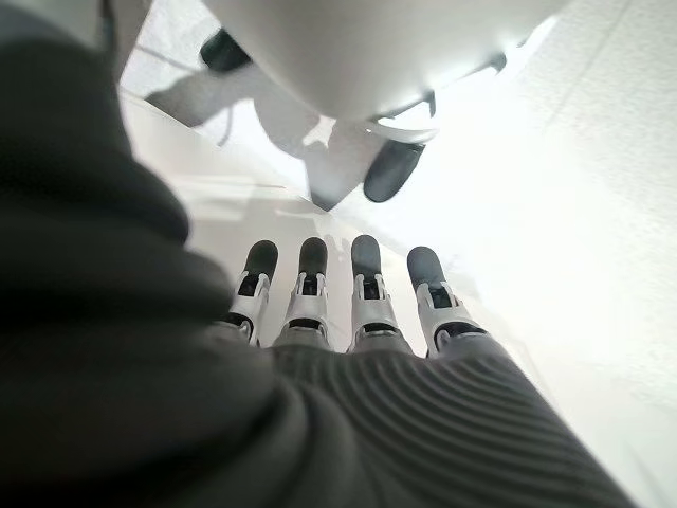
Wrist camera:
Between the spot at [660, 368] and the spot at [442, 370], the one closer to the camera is the spot at [442, 370].
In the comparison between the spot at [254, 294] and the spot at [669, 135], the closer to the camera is the spot at [254, 294].
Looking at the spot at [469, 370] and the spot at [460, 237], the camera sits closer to the spot at [469, 370].
